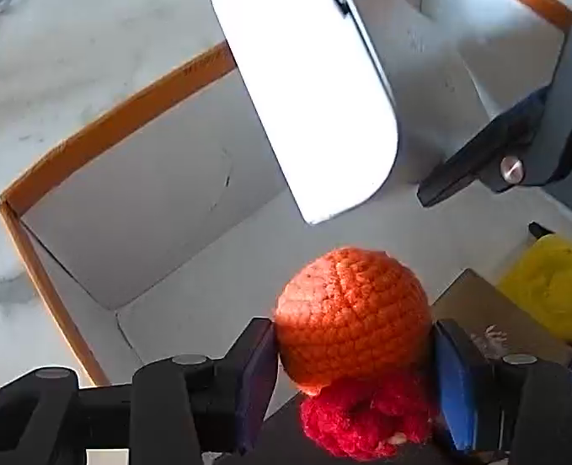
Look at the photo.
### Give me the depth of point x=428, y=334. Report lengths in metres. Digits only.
0.13

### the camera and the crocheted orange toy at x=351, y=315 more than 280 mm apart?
no

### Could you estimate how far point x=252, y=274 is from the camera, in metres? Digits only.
0.25

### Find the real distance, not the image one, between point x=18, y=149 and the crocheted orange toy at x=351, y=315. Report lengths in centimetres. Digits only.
24

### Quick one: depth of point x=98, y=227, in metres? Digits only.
0.25

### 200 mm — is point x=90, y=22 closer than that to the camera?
no

